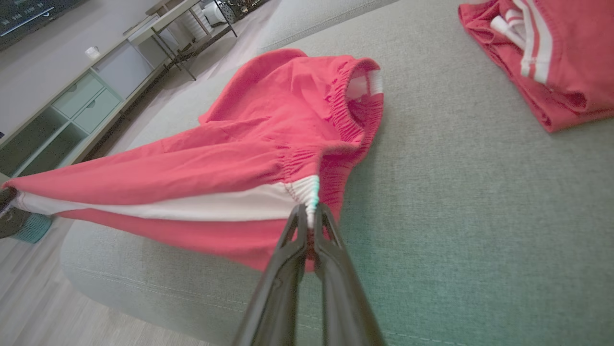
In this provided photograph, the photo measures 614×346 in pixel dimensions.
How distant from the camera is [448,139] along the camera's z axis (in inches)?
6.85

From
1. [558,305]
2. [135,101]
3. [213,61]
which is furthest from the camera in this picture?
[135,101]

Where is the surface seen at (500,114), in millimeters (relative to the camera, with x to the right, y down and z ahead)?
(139, -56, 166)

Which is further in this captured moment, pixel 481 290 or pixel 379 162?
pixel 379 162

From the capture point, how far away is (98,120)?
5.938ft

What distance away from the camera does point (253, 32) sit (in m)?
2.127

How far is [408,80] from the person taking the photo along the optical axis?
0.721 feet

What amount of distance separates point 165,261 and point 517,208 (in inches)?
12.46

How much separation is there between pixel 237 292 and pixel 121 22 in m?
3.332

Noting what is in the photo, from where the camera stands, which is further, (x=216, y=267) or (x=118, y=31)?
(x=118, y=31)

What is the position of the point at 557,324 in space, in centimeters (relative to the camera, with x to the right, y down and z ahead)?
(12.5, 6.6, 11.0)

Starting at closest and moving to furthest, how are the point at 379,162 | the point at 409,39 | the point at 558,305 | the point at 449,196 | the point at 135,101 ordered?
the point at 558,305 → the point at 449,196 → the point at 379,162 → the point at 409,39 → the point at 135,101

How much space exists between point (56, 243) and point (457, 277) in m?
1.969

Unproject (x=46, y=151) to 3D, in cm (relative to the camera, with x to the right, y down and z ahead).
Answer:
(-180.3, -28.5, 155.0)

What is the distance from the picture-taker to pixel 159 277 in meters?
0.256

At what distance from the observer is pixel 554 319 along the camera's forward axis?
0.112 meters

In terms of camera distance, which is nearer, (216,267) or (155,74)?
(216,267)

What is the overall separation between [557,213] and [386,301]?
109 millimetres

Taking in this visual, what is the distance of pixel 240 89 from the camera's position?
27.9 centimetres

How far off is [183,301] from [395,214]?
215 millimetres

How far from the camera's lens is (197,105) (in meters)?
0.440

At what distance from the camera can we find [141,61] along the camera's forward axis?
7.057ft

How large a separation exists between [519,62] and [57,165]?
2.383 m
